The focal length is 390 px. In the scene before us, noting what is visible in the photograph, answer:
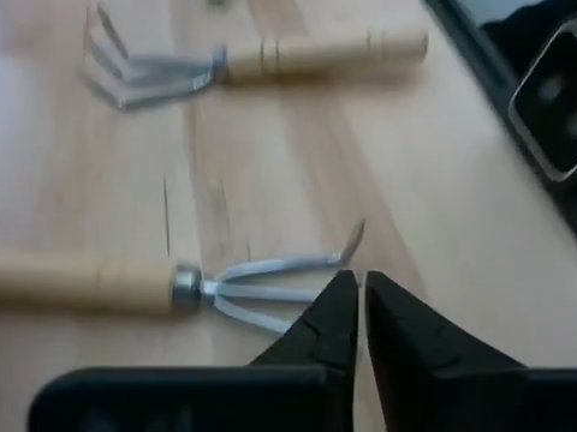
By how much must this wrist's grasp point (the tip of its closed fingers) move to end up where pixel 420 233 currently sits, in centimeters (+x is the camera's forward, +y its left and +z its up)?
(4.2, -3.2, 1.3)

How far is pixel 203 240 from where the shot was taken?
0.157m

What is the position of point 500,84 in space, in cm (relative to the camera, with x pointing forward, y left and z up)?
(18.1, -10.4, 6.4)

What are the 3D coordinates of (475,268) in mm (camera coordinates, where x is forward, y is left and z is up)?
(142, -71, -20)

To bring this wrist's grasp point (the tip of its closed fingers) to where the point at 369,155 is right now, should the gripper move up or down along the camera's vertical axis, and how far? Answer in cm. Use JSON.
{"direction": "up", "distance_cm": 4.7}

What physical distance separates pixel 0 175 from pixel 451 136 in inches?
7.84

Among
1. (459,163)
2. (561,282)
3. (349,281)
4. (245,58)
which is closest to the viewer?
(349,281)

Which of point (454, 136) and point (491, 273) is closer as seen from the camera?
point (491, 273)

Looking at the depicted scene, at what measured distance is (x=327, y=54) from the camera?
7.26 inches

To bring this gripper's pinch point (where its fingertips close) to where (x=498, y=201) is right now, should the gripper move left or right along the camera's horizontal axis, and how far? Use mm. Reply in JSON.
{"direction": "right", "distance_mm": 67}

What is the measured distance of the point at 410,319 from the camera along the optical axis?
2.86 inches

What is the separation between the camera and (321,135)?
0.176 m

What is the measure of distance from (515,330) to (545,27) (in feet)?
0.549

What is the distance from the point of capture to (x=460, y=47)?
0.196 meters

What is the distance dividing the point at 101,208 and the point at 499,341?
16.2 cm

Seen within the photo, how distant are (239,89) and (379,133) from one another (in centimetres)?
7.2

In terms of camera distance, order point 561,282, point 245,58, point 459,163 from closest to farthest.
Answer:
1. point 561,282
2. point 459,163
3. point 245,58

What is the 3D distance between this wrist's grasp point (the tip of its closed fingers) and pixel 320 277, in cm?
3.8

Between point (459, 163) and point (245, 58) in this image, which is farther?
point (245, 58)

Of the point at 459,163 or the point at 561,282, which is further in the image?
the point at 459,163

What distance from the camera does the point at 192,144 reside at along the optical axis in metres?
0.179

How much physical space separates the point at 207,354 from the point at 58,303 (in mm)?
58

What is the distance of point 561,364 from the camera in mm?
124

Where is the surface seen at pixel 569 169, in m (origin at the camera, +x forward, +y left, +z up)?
(0.136, -0.105, 0.018)

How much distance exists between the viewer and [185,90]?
195 millimetres

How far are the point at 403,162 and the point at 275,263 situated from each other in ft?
0.232

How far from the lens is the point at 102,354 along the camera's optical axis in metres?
0.140
